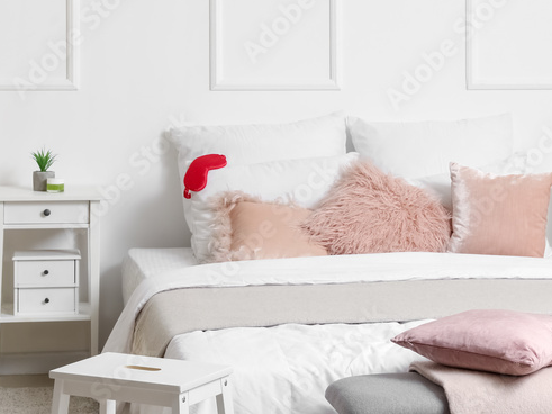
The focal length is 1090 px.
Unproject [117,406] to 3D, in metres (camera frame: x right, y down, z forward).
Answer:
(-0.52, 0.66, 3.63)

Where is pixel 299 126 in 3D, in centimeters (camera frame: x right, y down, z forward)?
(10, -32, 437)

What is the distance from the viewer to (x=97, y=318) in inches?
166

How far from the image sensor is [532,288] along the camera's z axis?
328cm

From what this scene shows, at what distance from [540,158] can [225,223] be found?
1.55m

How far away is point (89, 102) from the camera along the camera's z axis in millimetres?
4476

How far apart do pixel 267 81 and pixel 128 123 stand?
23.2 inches

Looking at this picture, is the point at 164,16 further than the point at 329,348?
Yes

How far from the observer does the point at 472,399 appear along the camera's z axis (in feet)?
7.57

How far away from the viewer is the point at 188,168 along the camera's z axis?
14.1 feet

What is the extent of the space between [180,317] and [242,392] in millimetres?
491

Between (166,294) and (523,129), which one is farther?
(523,129)

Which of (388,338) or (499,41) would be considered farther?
(499,41)

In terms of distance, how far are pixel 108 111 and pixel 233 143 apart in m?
0.56

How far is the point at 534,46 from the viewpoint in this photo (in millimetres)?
4632

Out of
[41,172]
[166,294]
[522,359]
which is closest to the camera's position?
[522,359]

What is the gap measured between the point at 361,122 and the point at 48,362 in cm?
161

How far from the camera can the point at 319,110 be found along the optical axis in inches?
180

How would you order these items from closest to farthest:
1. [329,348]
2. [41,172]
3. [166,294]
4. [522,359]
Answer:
[522,359] → [329,348] → [166,294] → [41,172]

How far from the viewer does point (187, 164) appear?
171 inches

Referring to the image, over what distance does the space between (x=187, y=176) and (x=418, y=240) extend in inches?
36.2

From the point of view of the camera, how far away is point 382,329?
2884 mm

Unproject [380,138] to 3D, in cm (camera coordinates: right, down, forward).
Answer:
(42, -27, 434)
